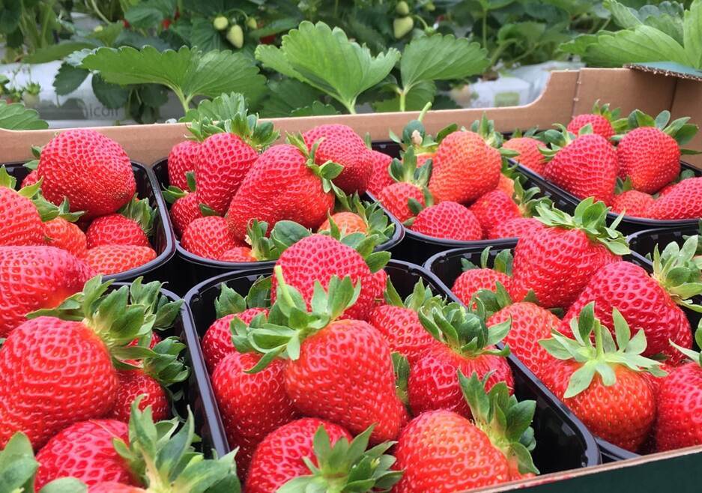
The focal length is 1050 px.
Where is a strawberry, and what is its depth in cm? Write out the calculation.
Location: (330, 358)
Opposite edges: (275, 268), (396, 434)
Apparent size = sqrt((396 - 275)^2 + (434 - 268)^2) = 205 px
True size: about 6.7 cm
Distance = focal length * true size / apparent size = 1050 * 6.7 / 205 = 34.3 cm
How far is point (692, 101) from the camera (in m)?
0.693
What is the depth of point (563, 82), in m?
0.710
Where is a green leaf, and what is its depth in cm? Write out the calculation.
Location: (327, 61)
Opposite edges: (258, 46), (386, 75)
Apparent size = sqrt((386 - 258)^2 + (75 - 46)^2) = 131 px
True size: about 8.6 cm
Distance = focal length * true size / apparent size = 1050 * 8.6 / 131 = 68.9 cm
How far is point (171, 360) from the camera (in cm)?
37.5
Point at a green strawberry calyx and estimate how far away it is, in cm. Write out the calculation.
Location: (600, 350)
Opposite edges: (539, 342), (660, 362)
Apparent size = sqrt((660 - 539)^2 + (362 - 342)^2) = 123 px
True size: about 4.4 cm
Distance = focal length * true size / apparent size = 1050 * 4.4 / 123 = 37.6 cm
